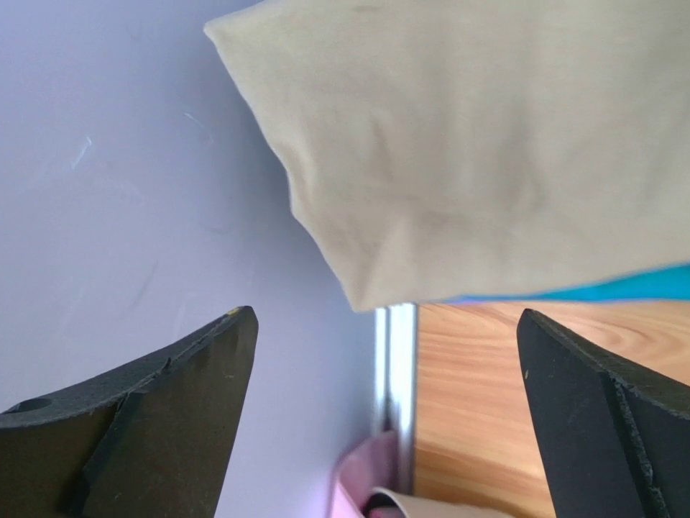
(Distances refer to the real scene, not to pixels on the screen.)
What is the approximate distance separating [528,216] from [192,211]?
168 millimetres

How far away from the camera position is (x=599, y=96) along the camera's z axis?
194 mm

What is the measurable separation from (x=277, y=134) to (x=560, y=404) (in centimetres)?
16.7

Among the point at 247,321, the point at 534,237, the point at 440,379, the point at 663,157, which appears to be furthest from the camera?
the point at 440,379

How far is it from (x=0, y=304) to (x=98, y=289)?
0.113 feet

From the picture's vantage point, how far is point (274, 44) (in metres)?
0.201

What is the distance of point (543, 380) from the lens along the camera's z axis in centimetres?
12.0

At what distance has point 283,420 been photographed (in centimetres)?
30.9

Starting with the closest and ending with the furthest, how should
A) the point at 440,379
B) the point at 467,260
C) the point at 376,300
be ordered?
the point at 467,260 < the point at 376,300 < the point at 440,379

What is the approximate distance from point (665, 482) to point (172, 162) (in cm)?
22.6

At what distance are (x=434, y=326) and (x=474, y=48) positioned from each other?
207mm

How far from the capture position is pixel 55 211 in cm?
19.3

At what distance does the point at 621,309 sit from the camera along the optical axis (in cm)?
28.2

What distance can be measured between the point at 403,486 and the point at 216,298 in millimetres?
238

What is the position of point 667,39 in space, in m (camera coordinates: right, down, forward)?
(0.132, -0.090, 0.178)

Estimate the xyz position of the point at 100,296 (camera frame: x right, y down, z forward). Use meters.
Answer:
(-0.104, 0.016, 0.209)

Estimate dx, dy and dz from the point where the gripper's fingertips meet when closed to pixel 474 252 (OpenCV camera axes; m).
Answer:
(0.056, -0.024, 0.097)

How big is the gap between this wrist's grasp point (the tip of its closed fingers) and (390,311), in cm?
22.2

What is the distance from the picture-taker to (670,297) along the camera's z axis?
24.0 cm

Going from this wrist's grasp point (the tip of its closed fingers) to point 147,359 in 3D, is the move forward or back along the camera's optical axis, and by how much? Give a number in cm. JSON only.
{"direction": "back", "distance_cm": 4.5}

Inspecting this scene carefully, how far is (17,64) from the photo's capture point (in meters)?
0.181

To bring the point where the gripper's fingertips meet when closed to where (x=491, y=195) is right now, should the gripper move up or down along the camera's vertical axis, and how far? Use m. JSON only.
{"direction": "up", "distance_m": 0.052}

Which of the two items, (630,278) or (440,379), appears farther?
(440,379)

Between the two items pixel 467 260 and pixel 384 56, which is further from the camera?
pixel 467 260

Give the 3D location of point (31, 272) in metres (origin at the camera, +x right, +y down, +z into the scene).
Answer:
(-0.119, 0.005, 0.188)

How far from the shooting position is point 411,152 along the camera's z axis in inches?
8.87
